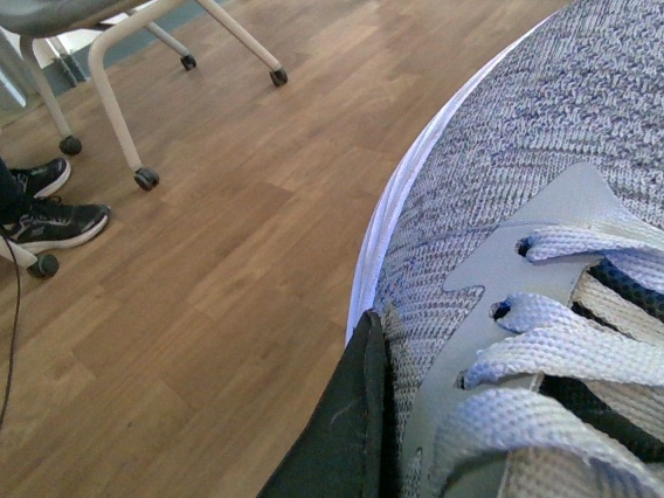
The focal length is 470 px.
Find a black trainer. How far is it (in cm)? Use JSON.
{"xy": [50, 226], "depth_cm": 109.6}
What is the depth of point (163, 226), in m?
1.110
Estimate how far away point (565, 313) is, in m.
0.068
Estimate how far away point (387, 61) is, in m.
1.445
